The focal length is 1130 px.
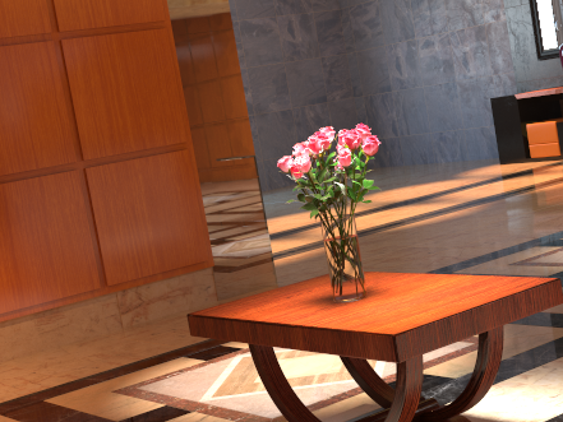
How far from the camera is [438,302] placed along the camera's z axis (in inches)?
140

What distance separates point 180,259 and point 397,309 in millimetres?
3992

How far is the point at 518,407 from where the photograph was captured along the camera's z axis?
4.11 meters

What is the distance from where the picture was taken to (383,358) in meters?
3.26

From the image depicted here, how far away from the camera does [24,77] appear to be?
22.4 ft

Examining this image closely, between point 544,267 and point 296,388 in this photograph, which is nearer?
point 296,388

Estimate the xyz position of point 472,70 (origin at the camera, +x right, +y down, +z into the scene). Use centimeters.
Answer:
(266, -195, 1567)

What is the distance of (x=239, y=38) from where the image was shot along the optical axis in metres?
16.7

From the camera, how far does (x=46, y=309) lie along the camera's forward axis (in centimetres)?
691

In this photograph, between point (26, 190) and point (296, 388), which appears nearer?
point (296, 388)

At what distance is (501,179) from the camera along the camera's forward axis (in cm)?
1262

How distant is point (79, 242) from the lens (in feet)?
23.0

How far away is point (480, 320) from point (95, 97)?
13.9 ft

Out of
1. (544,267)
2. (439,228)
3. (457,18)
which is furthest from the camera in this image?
(457,18)

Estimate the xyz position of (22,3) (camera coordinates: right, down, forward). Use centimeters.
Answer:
(-155, -125, 684)

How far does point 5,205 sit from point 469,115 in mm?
10180

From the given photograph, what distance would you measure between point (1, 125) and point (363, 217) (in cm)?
508

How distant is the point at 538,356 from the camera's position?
4.77 metres

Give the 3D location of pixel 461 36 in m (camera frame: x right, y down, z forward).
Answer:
(2.51, -2.44, 15.72)

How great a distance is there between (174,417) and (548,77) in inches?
426

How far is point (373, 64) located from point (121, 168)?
10619mm

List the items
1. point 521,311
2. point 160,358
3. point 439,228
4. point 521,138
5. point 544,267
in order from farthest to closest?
point 521,138 → point 439,228 → point 544,267 → point 160,358 → point 521,311

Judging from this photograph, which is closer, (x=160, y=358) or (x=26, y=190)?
(x=160, y=358)
